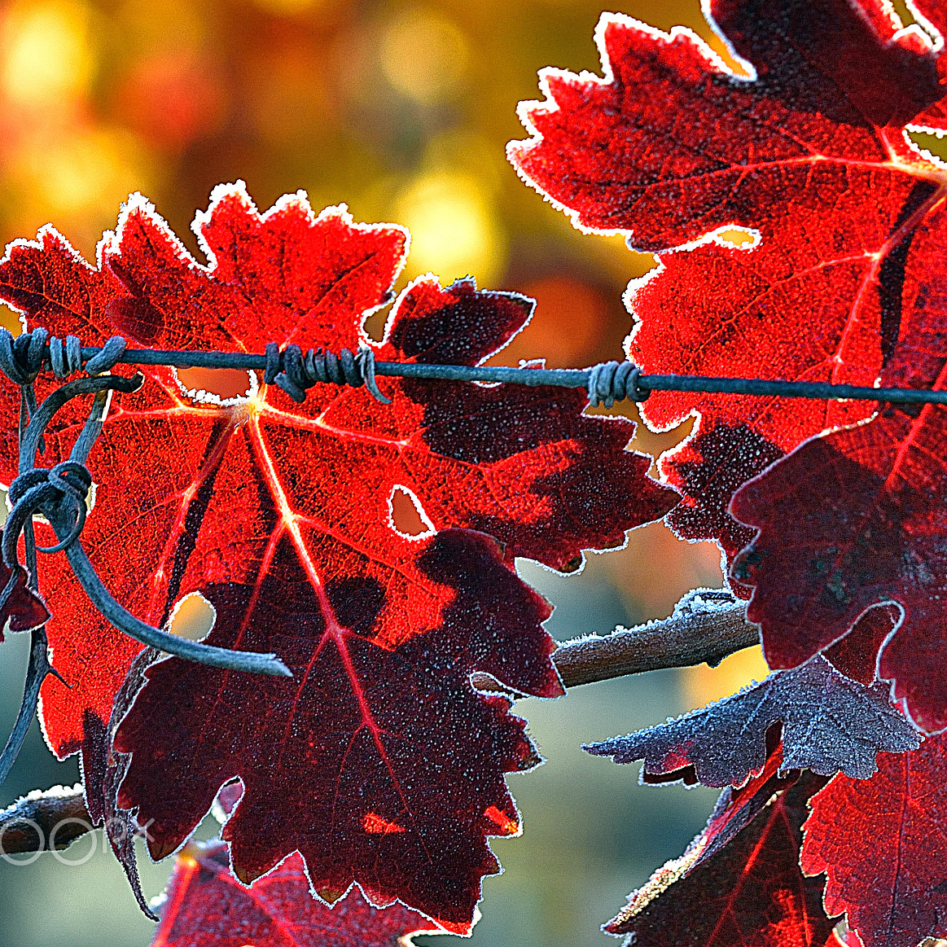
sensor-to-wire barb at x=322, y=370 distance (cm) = 28.0
